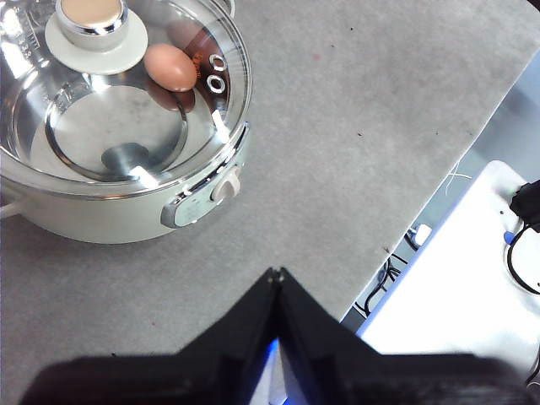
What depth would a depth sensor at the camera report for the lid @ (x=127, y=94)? 41.9 centimeters or so.
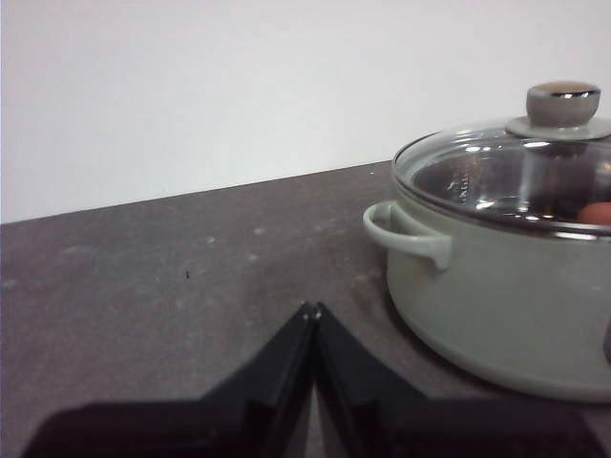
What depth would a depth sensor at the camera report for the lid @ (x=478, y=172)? 42.4 centimeters or so.
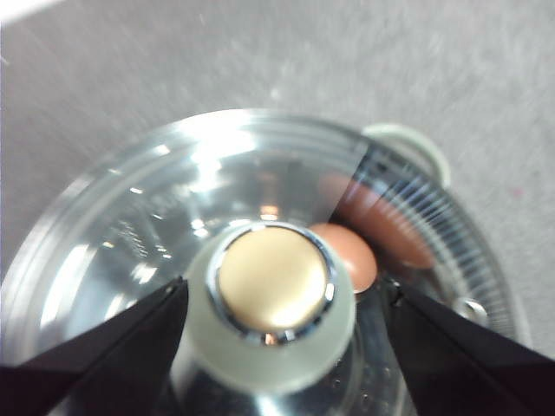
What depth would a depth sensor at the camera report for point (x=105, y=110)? 41.1 centimeters or so.
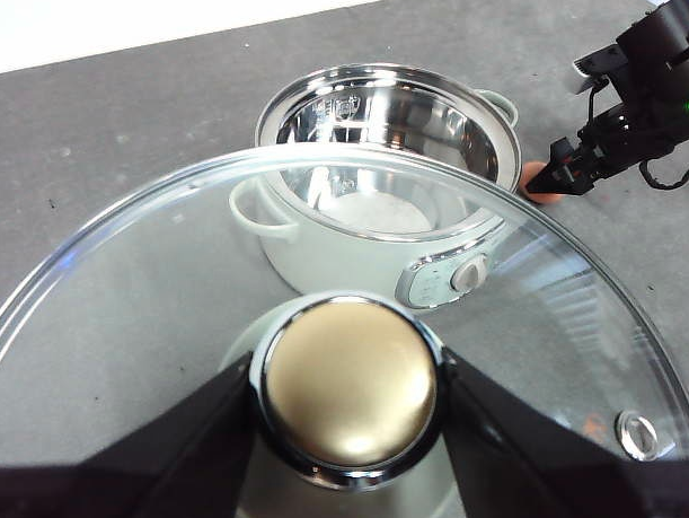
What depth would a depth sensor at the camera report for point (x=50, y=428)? 42.1 centimeters or so.
